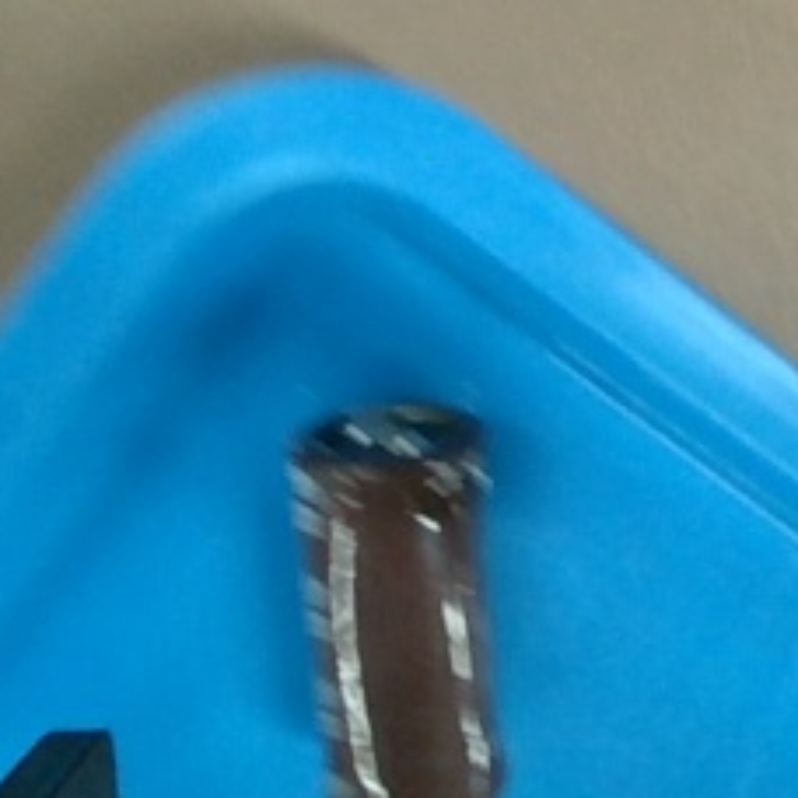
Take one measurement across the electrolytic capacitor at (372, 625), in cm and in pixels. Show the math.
Physical span ≈ 2.5 cm
Endpoints: (308, 632), (489, 613)
Span in pixels = √((489 − 308)² + (632 − 613)²) = 182 px
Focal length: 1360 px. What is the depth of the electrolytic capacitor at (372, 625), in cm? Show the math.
Depth = focal length × physical span / span in pixels = 1360 × 2.5 / 182 = 18.7 cm
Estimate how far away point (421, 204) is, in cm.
18.1
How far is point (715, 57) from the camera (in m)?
0.213
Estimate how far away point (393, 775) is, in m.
0.188
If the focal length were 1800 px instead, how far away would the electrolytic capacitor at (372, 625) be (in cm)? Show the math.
Depth = focal length × physical span / span in pixels = 1800 × 2.5 / 182 = 24.7 cm
